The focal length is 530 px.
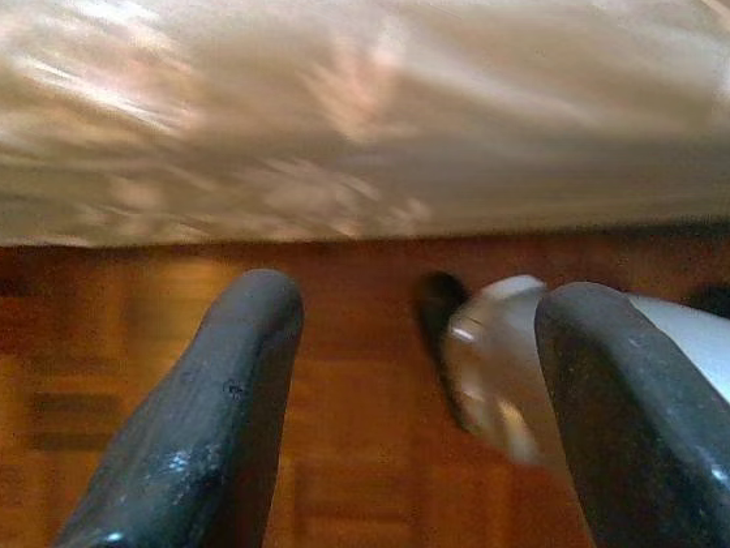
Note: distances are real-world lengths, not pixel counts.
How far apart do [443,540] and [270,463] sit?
685 millimetres

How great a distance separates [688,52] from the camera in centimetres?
24.0

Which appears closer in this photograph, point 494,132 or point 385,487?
point 494,132

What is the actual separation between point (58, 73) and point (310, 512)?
1.960ft

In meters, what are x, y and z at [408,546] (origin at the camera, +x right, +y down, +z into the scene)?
(0.057, 0.356, 0.678)

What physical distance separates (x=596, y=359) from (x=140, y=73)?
263 millimetres

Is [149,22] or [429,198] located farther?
[429,198]

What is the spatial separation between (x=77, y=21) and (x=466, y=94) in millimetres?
195

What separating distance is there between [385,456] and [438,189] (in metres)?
0.452

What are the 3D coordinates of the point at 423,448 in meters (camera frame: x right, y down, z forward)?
(0.075, 0.226, 0.675)

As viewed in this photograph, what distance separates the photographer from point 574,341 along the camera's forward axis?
87mm

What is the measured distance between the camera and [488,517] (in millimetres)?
668

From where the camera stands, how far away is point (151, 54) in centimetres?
26.1

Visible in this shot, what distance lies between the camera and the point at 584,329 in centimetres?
8.4

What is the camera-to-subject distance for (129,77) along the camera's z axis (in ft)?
0.870

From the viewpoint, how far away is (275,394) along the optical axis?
0.081 meters

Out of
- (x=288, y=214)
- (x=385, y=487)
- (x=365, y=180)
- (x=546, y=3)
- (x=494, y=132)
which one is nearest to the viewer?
(x=546, y=3)

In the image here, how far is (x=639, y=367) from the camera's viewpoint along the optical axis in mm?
69

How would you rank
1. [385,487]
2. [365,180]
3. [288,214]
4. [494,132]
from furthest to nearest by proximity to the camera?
[385,487], [288,214], [365,180], [494,132]

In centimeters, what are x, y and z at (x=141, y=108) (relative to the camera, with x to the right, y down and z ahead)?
(-11.5, -8.5, 27.2)

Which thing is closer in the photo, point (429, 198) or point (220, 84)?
point (220, 84)

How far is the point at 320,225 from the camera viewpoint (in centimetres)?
40.5

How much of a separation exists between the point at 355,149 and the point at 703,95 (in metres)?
0.175
